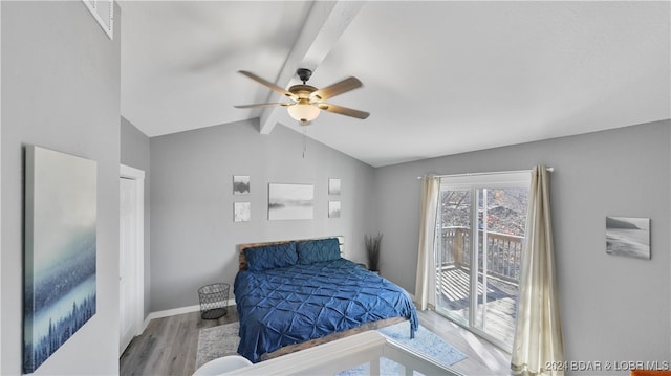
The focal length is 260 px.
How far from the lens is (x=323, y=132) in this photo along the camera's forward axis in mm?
4109

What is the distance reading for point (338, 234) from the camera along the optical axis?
484 centimetres

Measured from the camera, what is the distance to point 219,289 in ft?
12.7

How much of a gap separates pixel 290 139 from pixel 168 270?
2.62 metres

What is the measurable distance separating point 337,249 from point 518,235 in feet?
8.60

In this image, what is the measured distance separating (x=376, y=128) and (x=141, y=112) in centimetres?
257

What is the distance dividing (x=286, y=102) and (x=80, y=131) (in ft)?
6.34

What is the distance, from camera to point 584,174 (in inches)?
89.5

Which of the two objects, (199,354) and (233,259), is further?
(233,259)

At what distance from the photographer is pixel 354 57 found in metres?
2.03

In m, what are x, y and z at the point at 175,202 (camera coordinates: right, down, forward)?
(-2.23, 0.21, 3.70)

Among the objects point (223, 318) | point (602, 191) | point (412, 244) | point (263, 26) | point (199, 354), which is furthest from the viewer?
point (412, 244)

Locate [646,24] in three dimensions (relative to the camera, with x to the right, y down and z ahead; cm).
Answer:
(150, -79, 128)

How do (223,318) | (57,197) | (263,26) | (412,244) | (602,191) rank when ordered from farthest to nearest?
(412,244) > (223,318) > (602,191) > (263,26) > (57,197)

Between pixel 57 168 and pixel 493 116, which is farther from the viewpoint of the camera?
pixel 493 116

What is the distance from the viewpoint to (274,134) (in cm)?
434

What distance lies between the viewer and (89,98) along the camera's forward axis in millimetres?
1120

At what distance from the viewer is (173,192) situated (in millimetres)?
3693

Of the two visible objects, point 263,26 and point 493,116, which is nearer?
point 263,26

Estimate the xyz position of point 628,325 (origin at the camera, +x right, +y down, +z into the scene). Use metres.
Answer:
(2.21, 1.03, 1.99)

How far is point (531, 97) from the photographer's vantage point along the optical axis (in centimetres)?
201

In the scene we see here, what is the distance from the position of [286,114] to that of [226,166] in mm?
1206

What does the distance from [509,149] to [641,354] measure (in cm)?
193
